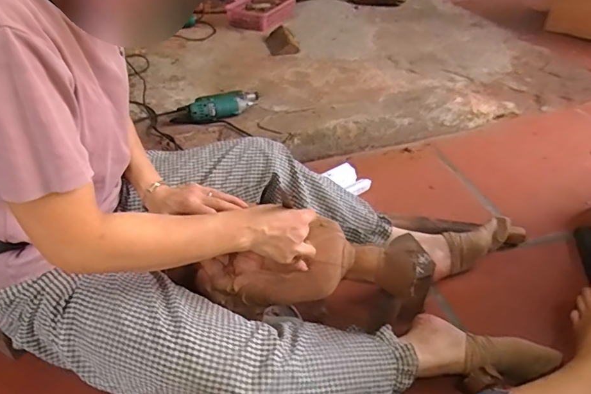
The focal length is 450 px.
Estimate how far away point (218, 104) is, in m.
1.263
